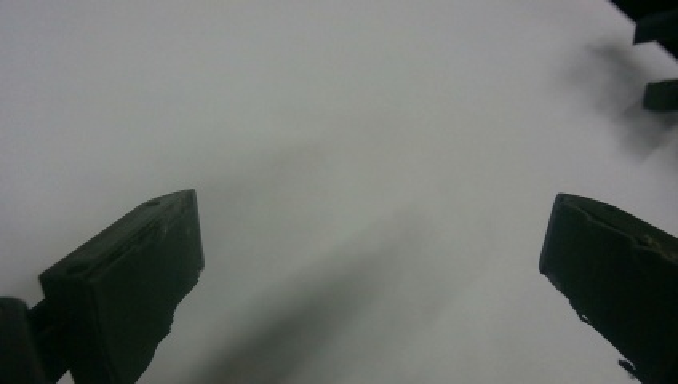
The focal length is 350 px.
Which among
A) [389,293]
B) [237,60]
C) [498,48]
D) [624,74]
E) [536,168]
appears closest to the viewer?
[389,293]

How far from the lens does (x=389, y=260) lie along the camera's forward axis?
0.166 meters

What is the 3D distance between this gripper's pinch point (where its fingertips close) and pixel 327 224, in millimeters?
54

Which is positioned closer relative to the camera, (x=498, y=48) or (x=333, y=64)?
(x=333, y=64)

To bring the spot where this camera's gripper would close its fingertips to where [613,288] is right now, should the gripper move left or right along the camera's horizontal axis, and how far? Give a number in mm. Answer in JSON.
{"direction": "right", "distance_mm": 46}

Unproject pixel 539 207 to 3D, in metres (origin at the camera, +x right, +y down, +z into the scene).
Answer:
(0.122, 0.009, 0.211)

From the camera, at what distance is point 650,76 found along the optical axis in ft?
1.149

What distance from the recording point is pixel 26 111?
145 mm

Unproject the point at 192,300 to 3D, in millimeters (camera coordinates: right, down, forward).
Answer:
(-57, 42, 134)

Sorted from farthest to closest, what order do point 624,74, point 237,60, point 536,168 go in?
point 624,74 → point 536,168 → point 237,60

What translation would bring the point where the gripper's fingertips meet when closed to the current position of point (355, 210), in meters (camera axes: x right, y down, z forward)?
(-0.001, 0.001, 0.059)

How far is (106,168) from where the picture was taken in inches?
5.70

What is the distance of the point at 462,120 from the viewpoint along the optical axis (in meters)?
0.227

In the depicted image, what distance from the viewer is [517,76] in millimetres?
273

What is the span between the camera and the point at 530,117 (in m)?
0.252

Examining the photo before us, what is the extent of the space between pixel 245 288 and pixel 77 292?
91 millimetres

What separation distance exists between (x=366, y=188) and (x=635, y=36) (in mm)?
314

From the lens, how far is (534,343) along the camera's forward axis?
0.168m

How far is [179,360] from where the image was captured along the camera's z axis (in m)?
0.124

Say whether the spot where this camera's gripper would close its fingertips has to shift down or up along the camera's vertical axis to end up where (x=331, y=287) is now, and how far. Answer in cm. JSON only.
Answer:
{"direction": "down", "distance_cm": 3.4}

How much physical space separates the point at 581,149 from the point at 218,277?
0.264 metres

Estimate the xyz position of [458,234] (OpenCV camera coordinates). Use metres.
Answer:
(0.063, 0.022, 0.185)

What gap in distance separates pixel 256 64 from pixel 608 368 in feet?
0.801

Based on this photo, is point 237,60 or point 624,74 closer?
point 237,60

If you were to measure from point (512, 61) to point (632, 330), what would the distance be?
0.872 feet

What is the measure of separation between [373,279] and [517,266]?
85 millimetres

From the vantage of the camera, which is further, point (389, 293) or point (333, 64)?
point (333, 64)
